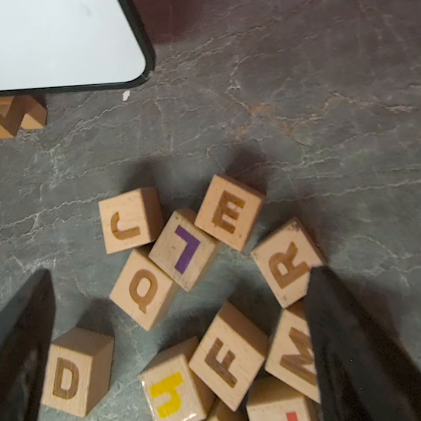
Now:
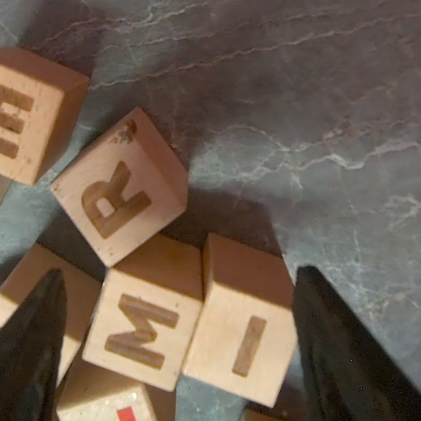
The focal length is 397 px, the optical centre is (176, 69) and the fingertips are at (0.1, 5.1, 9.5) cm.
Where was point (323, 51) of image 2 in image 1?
[416, 192]
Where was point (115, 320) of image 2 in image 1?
[286, 344]
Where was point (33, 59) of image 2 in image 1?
[238, 181]
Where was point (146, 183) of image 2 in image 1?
[307, 257]
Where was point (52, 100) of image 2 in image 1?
[254, 203]
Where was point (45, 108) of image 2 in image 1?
[251, 207]
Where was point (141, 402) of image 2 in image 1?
[303, 409]
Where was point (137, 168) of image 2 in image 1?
[301, 247]
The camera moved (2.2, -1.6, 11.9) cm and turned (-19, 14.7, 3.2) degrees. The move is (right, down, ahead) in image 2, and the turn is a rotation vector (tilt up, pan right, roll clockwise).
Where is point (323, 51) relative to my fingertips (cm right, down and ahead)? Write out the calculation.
In image 1: (416, 192)
Lens distortion: small
Corrected for the turn = (416, 192) rotated by (19, -14.7, -3.2) degrees = (289, 42)
Parallax in x = 289 − 323 = -34 px
Pixels from centre = 289 − 176 = 113 px
Depth = (focal length × move right − pixels from centre × move ahead) / parallax = (397 × 2.2 − 113 × 11.9) / (-34) = (873.4 − 1344.7) / (-34) = -471.3 / (-34) = 13.9 cm
Right of the camera = (x − centre x) × depth / focal length = (323 − 176) × 13.9 / 397 = 5.1 cm
Down from the camera = (y − centre y) × depth / focal length = (51 − 69) × 13.9 / 397 = -0.6 cm
From the fingertips = (right, down, depth) − fingertips = (5.1, -0.6, 13.9) − (0.1, 5.1, 9.5) = (5.0, -5.7, 4.4) cm
Between the fingers? no
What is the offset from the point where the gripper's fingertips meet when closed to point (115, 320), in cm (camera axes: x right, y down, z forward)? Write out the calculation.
In image 1: (286, 344)
Lens distortion: small
Corrected for the turn = (286, 344) rotated by (19, -14.7, -3.2) degrees = (182, 172)
Parallax in y = 172 − 320 = -148 px
Pixels from centre = 172 − 69 = 103 px
Depth = (focal length × move down − pixels from centre × move ahead) / parallax = (397 × (-1.6) − 103 × 11.9) / (-148) = (-635.2 − 1225.7) / (-148) = -1860.9 / (-148) = 12.6 cm
Right of the camera ≈ -2.0 cm
Down from the camera ≈ 7.4 cm
From the fingertips = (right, down, depth) − fingertips = (-2.0, 7.4, 12.6) − (0.1, 5.1, 9.5) = (-2.1, 2.3, 3.1) cm
Between the fingers? no
